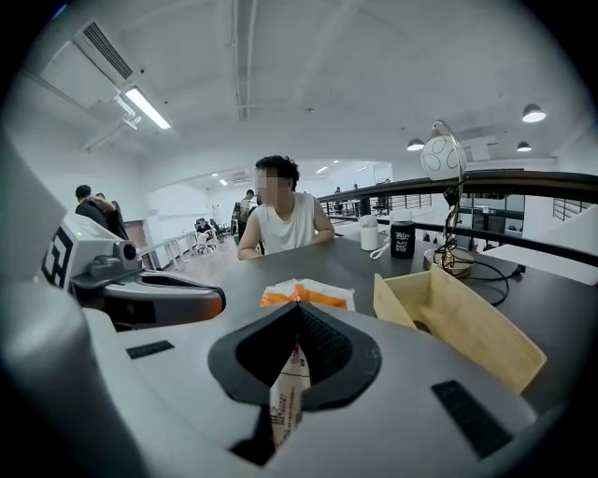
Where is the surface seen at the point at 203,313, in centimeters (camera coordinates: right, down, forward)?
(-7.8, 6.3, 9.2)

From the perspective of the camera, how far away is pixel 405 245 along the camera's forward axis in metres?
0.378

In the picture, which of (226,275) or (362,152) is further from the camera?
(362,152)

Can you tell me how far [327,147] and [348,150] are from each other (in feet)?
2.028

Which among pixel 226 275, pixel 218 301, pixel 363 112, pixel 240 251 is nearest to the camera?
pixel 218 301

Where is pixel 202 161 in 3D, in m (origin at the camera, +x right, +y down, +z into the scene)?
(-2.298, -1.751, 2.718)

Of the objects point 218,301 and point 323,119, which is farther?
point 323,119

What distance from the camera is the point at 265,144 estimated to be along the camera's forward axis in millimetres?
2915

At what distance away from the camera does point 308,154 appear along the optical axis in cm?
322.1

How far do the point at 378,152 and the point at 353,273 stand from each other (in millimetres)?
4730

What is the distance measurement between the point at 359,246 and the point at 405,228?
0.229 metres

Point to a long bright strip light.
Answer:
(147,107)

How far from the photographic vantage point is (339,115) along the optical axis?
2887mm

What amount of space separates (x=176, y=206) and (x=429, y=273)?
210.28 inches

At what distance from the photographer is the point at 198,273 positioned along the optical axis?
2.553 m

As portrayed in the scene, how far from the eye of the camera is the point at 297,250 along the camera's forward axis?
0.672 m

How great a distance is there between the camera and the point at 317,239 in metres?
0.820

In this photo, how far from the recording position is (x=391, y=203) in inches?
180.31
